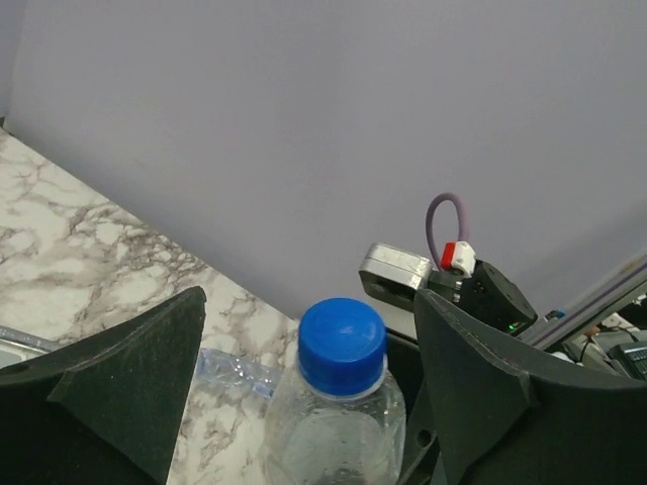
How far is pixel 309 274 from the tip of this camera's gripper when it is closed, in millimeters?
624

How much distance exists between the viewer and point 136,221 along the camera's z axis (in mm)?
721

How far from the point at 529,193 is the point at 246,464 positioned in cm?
57.4

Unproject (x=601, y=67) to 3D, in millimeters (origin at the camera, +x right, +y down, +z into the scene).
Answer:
(363, -239, 519)

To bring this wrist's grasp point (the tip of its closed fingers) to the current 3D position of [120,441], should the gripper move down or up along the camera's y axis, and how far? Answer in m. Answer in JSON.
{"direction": "down", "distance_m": 0.025}

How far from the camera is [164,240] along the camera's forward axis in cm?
72.6

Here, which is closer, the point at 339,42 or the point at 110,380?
the point at 110,380

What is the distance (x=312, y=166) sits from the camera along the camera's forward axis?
66.6cm

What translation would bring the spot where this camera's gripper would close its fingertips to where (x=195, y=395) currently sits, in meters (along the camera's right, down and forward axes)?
(-0.177, 0.189, 0.402)

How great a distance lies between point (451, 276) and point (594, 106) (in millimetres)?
470

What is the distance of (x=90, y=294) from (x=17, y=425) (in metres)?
0.59

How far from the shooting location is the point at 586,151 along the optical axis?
572 millimetres

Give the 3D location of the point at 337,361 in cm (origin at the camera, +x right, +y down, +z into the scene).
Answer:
(0.3, 3.7, 12.8)

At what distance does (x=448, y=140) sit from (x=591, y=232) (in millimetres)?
279

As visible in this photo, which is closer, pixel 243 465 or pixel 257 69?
pixel 243 465

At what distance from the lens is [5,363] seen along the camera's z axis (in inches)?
16.86

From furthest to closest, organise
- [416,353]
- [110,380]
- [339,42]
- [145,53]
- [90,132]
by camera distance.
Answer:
1. [90,132]
2. [145,53]
3. [339,42]
4. [416,353]
5. [110,380]

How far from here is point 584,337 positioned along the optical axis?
2.193ft

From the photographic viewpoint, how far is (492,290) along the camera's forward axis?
0.969 ft

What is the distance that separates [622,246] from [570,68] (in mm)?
300

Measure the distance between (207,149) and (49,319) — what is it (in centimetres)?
35.5

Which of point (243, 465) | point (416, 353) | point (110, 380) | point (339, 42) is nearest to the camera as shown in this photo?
point (110, 380)

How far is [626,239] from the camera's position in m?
0.62

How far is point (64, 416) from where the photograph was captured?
7.0 cm

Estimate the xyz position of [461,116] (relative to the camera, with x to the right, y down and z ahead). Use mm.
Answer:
(199, -193, 583)

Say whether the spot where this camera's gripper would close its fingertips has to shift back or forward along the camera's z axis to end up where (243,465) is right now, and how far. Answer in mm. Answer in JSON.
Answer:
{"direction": "forward", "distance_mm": 371}

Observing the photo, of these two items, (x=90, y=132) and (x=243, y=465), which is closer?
(x=243, y=465)
